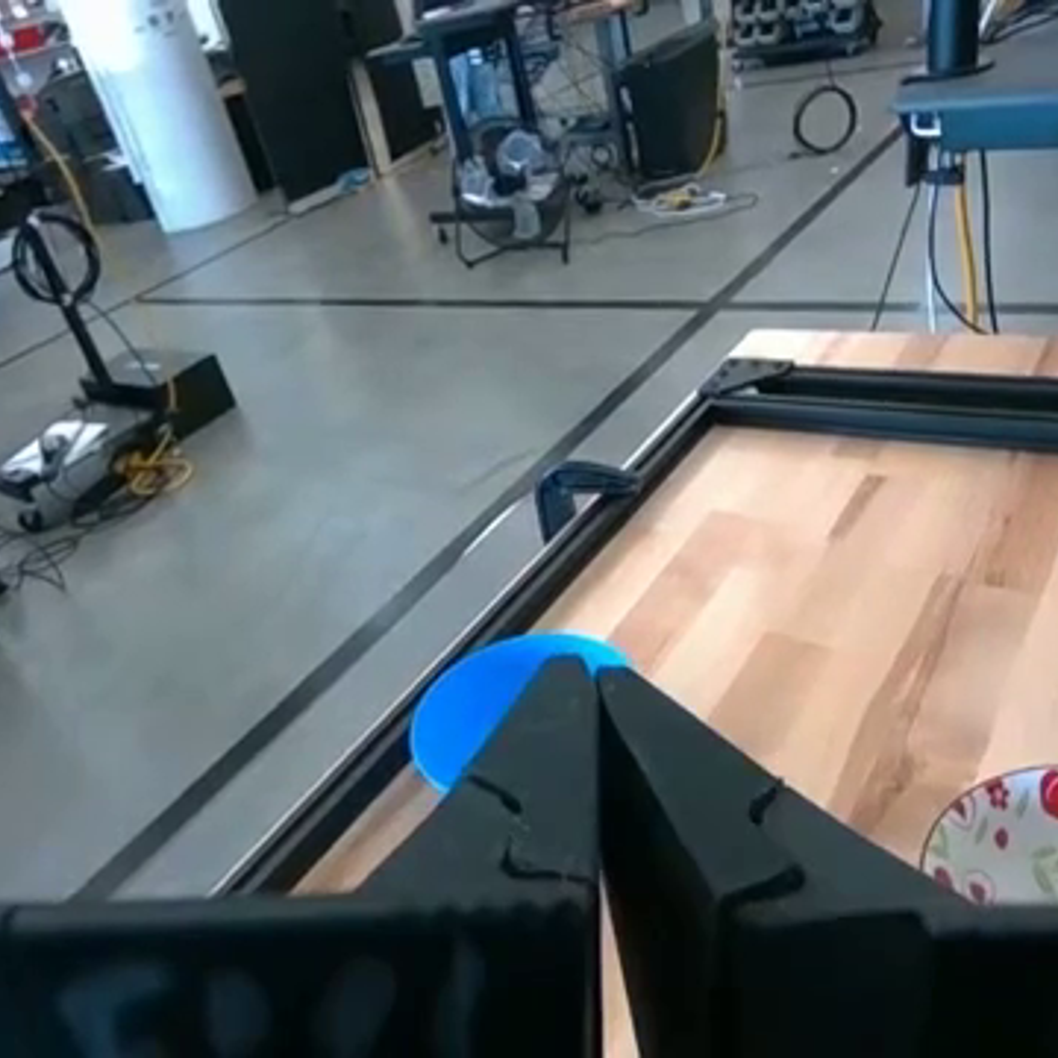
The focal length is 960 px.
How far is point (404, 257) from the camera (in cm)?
482.0
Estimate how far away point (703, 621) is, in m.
0.577
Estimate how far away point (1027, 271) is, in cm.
308.5
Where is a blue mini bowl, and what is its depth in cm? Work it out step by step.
Pixel: (465, 703)
Edge pixels: (411, 755), (583, 636)
Apparent size = sqrt((583 - 411)^2 + (755 - 636)^2) = 209 px
Real size: about 11.2 cm
Depth = focal length * real size / apparent size = 960 * 11.2 / 209 = 51.4 cm
